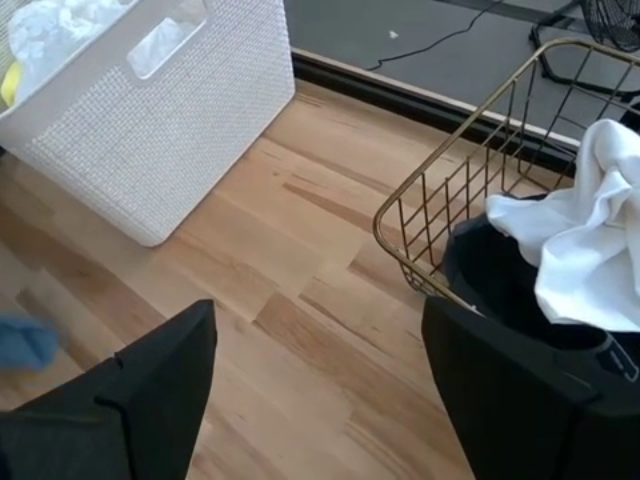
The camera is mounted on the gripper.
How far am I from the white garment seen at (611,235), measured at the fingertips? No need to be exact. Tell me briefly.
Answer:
Something like 235 mm.
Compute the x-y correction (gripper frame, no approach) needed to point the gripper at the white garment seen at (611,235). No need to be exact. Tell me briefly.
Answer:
Shift 183 mm right and 32 mm down.
